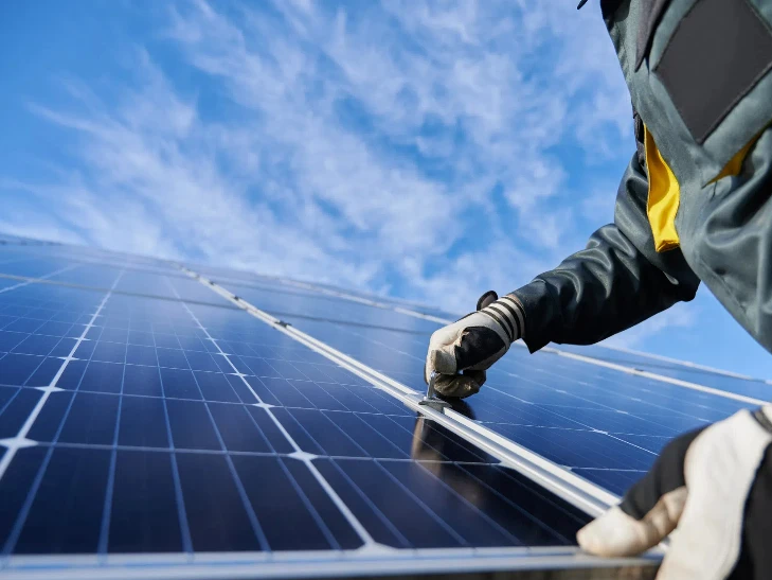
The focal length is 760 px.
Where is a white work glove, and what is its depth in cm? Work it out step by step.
Pixel: (473, 345)
Edge pixels: (433, 387), (516, 298)
Apparent size = √((516 - 433)² + (387 - 298)²) = 122 px
True size ≈ 17.0 cm
Distance = focal length × true size / apparent size = 760 × 17.0 / 122 = 105.9 cm
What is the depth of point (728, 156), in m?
0.726
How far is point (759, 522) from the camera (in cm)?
54.1
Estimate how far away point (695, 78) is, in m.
0.744
